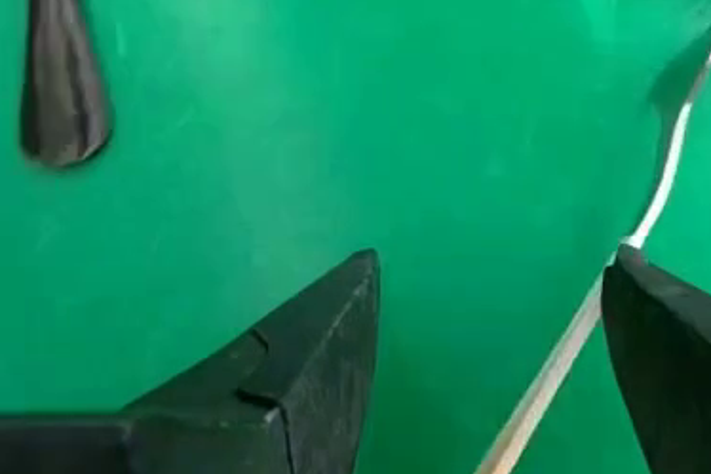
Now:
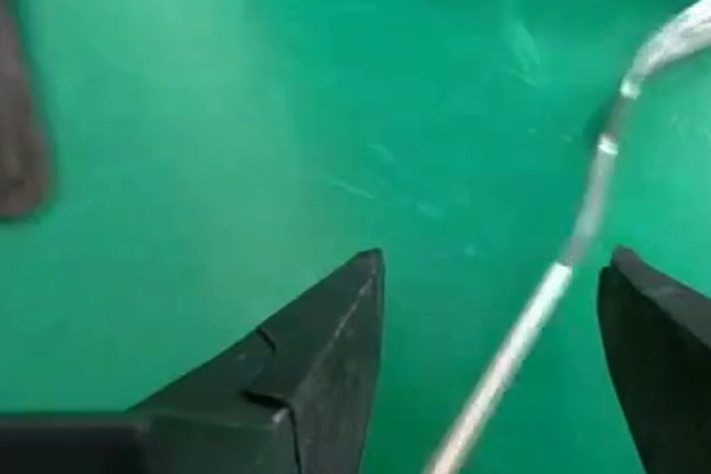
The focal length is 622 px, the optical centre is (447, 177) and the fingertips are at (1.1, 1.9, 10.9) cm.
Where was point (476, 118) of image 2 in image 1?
[540, 75]
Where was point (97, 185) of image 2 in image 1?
[150, 134]
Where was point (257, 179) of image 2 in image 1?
[311, 134]
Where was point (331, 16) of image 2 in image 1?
out of view
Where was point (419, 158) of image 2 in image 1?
[480, 116]
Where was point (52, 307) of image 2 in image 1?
[101, 265]
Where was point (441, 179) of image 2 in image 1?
[504, 138]
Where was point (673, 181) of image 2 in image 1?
out of view
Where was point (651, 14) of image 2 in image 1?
out of view
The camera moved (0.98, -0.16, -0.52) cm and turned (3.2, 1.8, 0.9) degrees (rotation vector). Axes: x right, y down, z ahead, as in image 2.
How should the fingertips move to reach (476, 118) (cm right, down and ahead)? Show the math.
Same point in image 1: (540, 75)
Lens distortion: small
With the camera's turn undone = (540, 75) rotated by (-3.2, -1.8, -0.9) degrees = (518, 109)
Shift in x = 518 - 476 = 42 px
Pixels from centre = 518 - 447 = 71 px
Depth = (focal length * move right - pixels from centre * move ahead) / shift = (622 * 0.98 - 71 * (-0.52)) / 42 = (609.56 - (-36.92)) / 42 = 646.48 / 42 = 15.4 cm
Right of the camera = (x - centre x) * depth / focal length = (476 - 447) * 15.4 / 622 = 0.7 cm
Down from the camera = (y - centre y) * depth / focal length = (118 - 177) * 15.4 / 622 = -1.5 cm
Offset = (right, down, depth) - fingertips = (0.7, -1.5, 15.4) - (1.1, 1.9, 10.9) = (-0.4, -3.4, 4.5) cm
Between the fingers? no
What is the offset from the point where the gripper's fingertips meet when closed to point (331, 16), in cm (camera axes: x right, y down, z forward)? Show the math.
Same point in image 1: out of view, so can't triangulate
Estimated depth ~ 15.5 cm
Right of the camera = (x - centre x) * depth / focal length = (331 - 447) * 15.5 / 622 = -2.9 cm
Down from the camera = (y - centre y) * depth / focal length = (16 - 177) * 15.5 / 622 = -4.0 cm
Offset = (right, down, depth) - fingertips = (-2.9, -4.0, 15.5) - (1.1, 1.9, 10.9) = (-4.0, -5.9, 4.6) cm
Between the fingers? no
